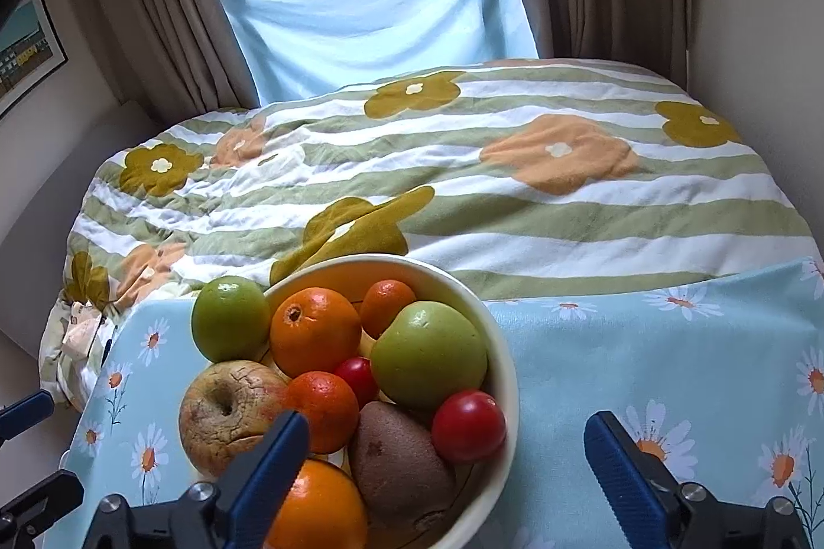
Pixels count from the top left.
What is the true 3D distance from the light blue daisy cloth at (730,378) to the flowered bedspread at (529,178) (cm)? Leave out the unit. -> 46.2
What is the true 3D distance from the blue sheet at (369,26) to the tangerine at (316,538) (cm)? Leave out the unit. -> 148.0
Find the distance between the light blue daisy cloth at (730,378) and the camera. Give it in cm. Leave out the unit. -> 16.8
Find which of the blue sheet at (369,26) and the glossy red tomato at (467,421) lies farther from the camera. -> blue sheet
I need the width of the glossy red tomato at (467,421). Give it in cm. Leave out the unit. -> 3.1
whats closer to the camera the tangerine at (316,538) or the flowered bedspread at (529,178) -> tangerine
